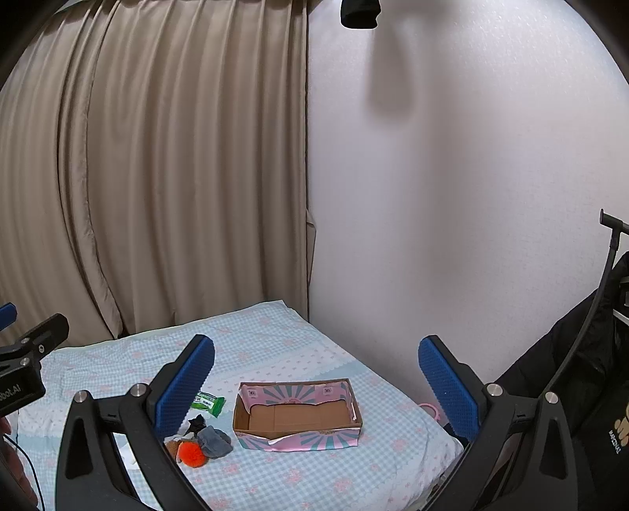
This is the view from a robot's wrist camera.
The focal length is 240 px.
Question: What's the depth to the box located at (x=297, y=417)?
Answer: Estimated at 56.7 cm.

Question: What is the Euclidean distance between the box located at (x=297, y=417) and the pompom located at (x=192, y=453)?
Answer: approx 30.2 cm

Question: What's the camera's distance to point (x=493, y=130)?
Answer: It's roughly 38.4 cm from the lens.

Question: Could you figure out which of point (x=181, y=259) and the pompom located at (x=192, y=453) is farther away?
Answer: Point (x=181, y=259) is the more distant one.

